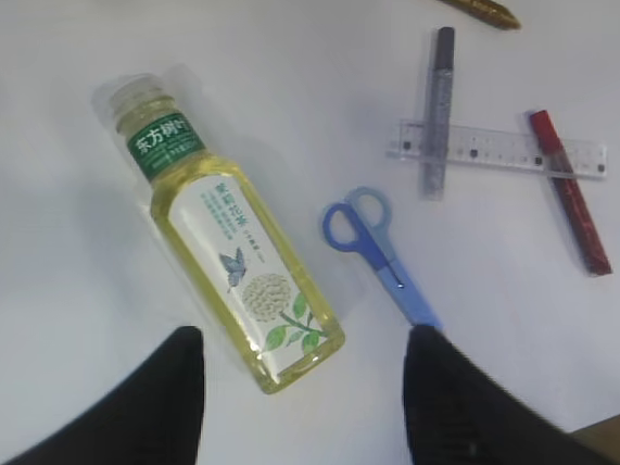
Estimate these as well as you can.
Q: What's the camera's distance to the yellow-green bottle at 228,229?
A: 29.9 centimetres
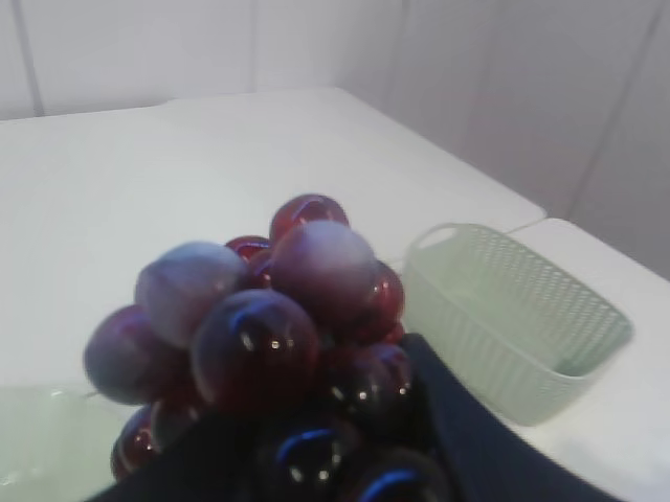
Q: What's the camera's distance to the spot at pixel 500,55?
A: 133.0 centimetres
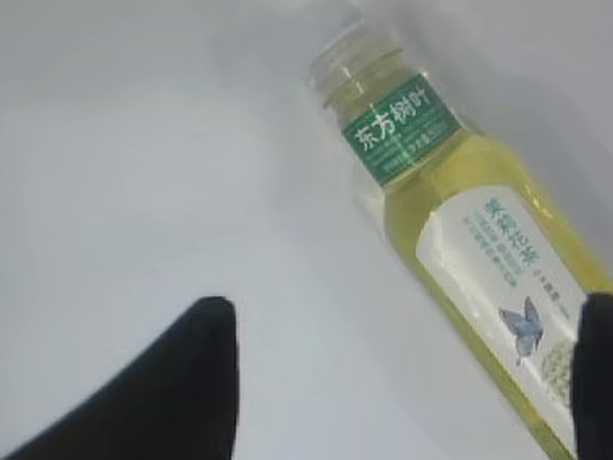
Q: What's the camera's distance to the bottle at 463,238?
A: 28.7 centimetres
